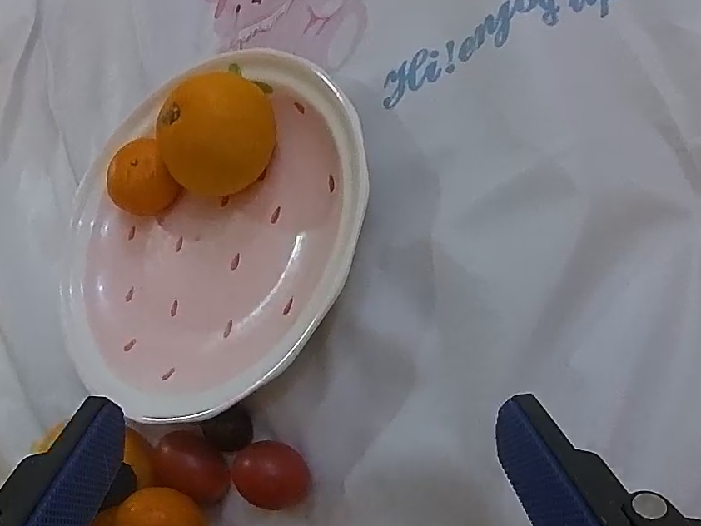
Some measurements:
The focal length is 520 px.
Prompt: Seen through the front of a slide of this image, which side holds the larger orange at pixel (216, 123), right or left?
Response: Left

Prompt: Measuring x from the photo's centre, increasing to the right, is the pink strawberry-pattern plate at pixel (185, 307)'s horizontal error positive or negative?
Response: Negative

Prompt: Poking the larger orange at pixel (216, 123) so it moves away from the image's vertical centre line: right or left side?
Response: Right

